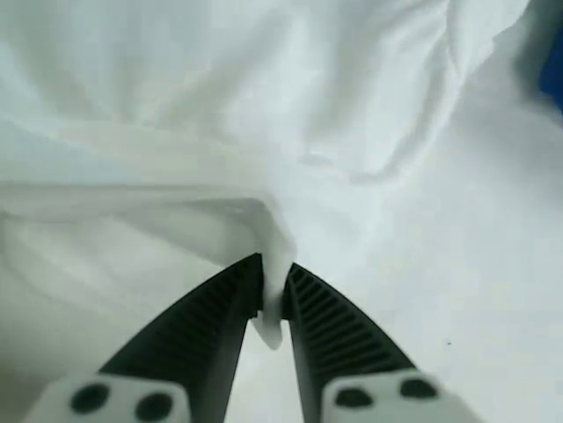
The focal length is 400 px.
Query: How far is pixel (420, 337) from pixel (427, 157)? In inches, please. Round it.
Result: About 3 inches.
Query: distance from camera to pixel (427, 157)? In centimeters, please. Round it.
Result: 15 centimeters from the camera.
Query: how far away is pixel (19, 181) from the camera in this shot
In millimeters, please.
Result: Maybe 142 millimeters.
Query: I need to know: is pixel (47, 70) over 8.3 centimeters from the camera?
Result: yes
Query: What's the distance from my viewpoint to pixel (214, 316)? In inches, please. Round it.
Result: It's about 4 inches away.
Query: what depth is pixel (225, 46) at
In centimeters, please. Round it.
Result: Somewhere near 14 centimeters.
